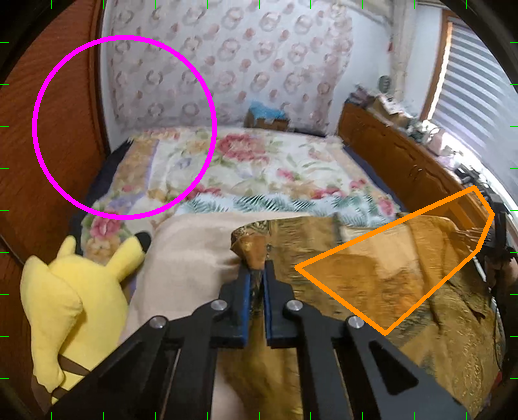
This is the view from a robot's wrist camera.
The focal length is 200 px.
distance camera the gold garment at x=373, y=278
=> The depth is 17.8 centimeters.
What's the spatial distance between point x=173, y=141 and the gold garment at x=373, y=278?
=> About 105.3 centimeters.
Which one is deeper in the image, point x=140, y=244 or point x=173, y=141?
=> Point x=173, y=141 is deeper.
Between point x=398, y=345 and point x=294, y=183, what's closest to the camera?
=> Point x=398, y=345 is closest.
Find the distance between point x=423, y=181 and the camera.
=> It's 105.6 centimeters away.
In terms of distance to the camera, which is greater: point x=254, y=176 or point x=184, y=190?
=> Looks like point x=254, y=176.
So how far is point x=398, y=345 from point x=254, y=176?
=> Looks like 75.9 centimeters.
